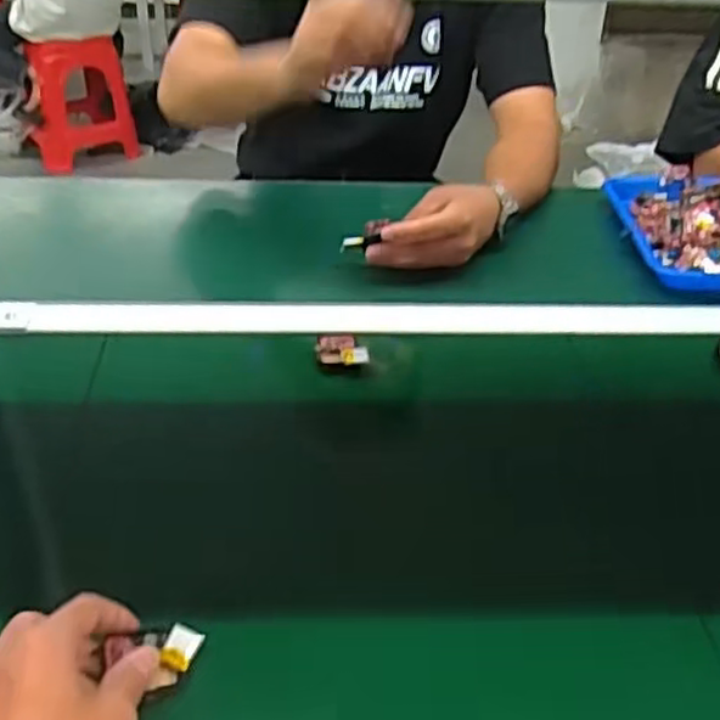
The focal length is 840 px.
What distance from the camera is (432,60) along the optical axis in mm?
1089

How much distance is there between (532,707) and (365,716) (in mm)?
126

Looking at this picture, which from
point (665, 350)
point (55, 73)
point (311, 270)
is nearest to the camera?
point (665, 350)

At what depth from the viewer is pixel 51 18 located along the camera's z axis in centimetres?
248.4

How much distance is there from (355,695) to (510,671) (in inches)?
4.66

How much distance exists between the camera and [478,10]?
1.063 m

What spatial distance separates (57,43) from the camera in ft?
8.443

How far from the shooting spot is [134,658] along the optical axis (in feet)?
1.435

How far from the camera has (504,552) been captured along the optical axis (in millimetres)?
661

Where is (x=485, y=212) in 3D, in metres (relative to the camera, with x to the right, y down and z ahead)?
(0.121, -0.143, 0.807)

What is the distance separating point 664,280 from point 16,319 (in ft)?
2.002

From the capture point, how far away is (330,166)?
1.167m

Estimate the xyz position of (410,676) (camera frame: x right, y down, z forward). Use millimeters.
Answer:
(38, 238, 632)

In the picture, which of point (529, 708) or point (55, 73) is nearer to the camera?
point (529, 708)

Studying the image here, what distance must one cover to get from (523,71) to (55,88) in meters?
1.946

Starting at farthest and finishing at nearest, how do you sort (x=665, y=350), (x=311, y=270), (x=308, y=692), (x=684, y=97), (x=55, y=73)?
(x=55, y=73), (x=684, y=97), (x=311, y=270), (x=665, y=350), (x=308, y=692)

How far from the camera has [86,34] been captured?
2.558 meters

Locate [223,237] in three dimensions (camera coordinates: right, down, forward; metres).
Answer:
(-0.167, -0.149, 1.017)

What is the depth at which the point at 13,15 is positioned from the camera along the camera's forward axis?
2484mm

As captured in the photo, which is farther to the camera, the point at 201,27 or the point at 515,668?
the point at 201,27

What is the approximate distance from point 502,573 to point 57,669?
37.7 centimetres

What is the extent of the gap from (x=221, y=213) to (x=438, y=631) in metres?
0.623

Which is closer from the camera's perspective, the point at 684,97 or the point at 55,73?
the point at 684,97
